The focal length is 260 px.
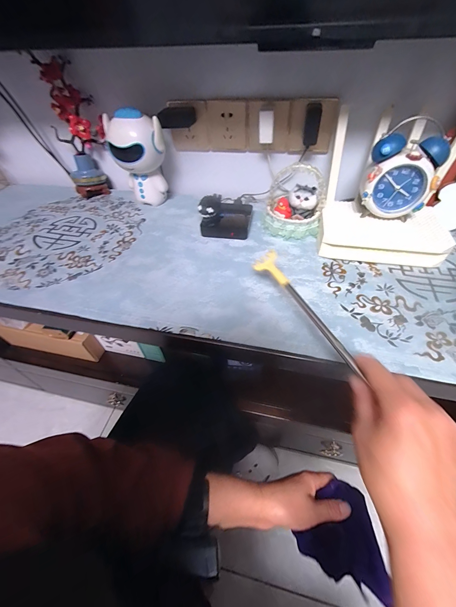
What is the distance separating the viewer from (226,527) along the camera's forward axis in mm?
302

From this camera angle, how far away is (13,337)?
60.5 cm

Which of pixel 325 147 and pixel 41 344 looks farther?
pixel 41 344

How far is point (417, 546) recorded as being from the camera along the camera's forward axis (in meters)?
0.15

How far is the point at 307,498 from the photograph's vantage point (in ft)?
1.03

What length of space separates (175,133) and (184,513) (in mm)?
644

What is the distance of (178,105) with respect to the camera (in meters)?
0.51

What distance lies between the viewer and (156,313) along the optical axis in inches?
15.67

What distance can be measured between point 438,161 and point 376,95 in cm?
15.8

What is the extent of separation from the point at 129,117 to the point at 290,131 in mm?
312

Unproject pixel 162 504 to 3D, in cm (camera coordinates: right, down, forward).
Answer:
(-7.2, 22.4, 28.5)

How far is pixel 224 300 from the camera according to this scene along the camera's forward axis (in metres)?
0.41

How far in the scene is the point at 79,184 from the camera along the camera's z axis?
62.1 cm

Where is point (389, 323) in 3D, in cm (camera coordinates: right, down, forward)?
(23.4, 3.0, 37.1)

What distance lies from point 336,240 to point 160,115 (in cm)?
41.9

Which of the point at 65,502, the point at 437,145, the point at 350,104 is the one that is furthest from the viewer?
the point at 350,104

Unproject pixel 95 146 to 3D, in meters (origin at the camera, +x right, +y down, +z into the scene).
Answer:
(-0.310, -0.367, 0.598)

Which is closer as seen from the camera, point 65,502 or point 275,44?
point 65,502

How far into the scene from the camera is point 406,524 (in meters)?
0.16

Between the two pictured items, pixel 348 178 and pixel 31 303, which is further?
pixel 348 178

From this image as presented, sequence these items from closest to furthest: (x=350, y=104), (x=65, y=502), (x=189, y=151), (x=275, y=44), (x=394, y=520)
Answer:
(x=394, y=520)
(x=65, y=502)
(x=275, y=44)
(x=350, y=104)
(x=189, y=151)

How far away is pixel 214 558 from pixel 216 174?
2.204ft

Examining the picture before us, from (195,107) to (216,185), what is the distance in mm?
160
